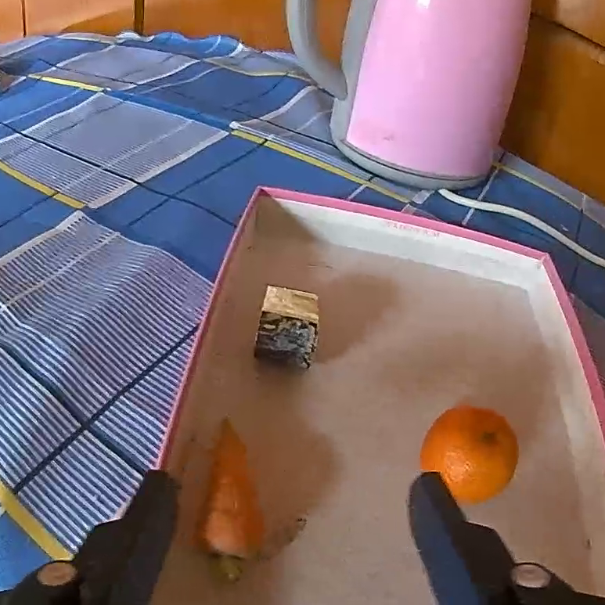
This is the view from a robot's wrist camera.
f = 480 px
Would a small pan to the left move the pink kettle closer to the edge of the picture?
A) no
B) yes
B) yes

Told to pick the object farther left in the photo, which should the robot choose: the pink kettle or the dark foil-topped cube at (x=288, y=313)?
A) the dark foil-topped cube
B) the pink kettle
A) the dark foil-topped cube

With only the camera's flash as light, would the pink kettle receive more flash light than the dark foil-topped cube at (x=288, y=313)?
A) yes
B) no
B) no

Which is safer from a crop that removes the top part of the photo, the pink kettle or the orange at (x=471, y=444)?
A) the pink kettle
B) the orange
B) the orange

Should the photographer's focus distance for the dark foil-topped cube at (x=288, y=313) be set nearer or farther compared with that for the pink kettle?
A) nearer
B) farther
A) nearer

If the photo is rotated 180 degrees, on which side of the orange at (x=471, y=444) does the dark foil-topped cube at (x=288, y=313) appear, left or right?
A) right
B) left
A) right

